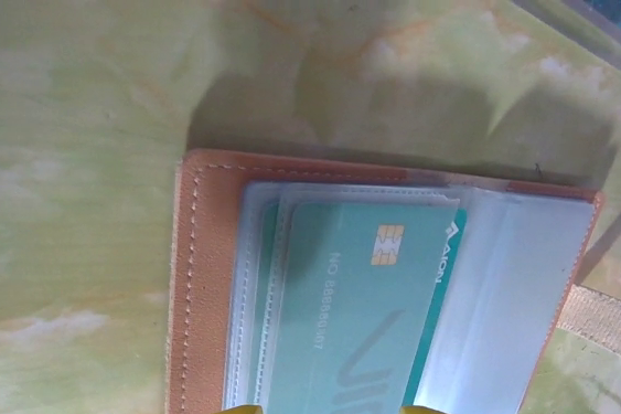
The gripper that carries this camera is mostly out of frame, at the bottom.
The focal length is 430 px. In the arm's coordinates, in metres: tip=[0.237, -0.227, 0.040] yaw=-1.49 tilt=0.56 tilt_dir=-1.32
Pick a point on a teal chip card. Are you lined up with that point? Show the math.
Teal chip card: at (353, 331)
Spot straight below the gripper: (290, 354)
Error right in the picture ≈ 0.019 m
Error up in the picture ≈ 0.000 m
Picture right, in the arm's axes = (cos(yaw), sin(yaw)) = (cos(-1.49), sin(-1.49)) = (0.081, -0.997)
Picture up, in the arm's axes = (-sin(yaw), cos(yaw)) = (0.997, 0.081)
Move = error right × picture right + error up × picture up = 0.019 × (0.081, -0.997) + 0.000 × (0.997, 0.081) = (0.002, -0.019) m
Target = tip + move = (0.237, -0.227) + (0.002, -0.019) = (0.239, -0.246) m
Length of the move = √(0.002² + (-0.019)²) = 0.019 m
Lined up (within 0.02 m)? 0.019 < 0.02, so yes
